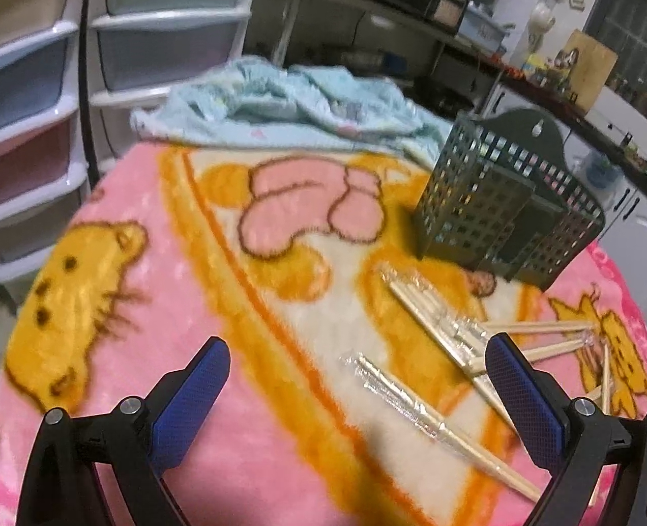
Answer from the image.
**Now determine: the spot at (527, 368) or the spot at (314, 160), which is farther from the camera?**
the spot at (314, 160)

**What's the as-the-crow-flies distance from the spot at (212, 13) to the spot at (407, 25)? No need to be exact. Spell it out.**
fifty-two centimetres

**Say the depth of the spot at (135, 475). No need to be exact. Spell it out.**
five centimetres

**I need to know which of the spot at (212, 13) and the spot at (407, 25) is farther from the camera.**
the spot at (407, 25)

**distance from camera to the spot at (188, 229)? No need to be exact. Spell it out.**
twenty-three centimetres

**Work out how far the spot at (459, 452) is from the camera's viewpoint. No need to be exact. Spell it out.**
sixteen centimetres

